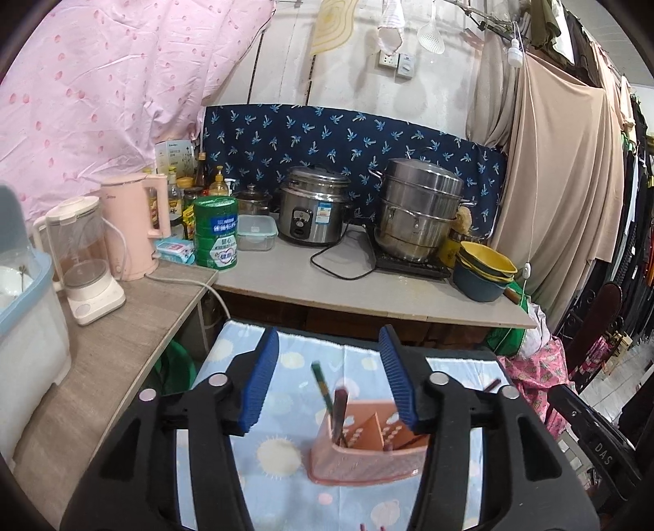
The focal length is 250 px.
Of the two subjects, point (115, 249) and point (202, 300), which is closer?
point (115, 249)

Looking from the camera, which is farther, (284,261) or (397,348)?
(284,261)

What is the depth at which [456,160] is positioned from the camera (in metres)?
0.975

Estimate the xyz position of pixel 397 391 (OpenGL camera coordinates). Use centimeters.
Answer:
(2.7, -4.9, -8.7)

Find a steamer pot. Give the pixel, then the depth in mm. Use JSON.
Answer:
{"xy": [421, 217], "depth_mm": 728}

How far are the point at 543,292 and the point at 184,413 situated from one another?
1557 millimetres

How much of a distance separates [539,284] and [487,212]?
22.46 inches

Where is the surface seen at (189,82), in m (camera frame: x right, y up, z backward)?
(-0.529, 0.699, -0.663)

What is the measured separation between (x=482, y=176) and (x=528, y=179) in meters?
0.240

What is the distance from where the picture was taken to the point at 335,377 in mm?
428

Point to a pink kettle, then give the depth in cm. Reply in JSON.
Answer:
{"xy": [135, 225], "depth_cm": 44.6}

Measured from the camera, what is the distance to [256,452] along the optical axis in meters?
0.269

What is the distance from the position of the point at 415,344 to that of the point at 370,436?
0.669 meters

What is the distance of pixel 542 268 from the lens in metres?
0.987

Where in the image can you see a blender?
(82,257)

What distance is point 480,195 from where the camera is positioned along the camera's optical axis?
96.0cm

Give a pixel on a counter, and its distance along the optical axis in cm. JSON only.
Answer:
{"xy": [368, 282], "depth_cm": 73.6}

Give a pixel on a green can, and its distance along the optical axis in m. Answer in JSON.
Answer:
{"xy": [216, 231], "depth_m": 0.591}

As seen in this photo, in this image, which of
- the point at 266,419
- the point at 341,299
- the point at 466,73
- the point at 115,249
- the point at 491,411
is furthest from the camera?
the point at 466,73

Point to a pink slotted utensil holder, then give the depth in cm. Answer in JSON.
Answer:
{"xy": [368, 454], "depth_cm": 18.5}

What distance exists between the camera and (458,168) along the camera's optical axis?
992mm

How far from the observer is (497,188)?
94.4 centimetres

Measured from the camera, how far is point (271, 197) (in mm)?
1038
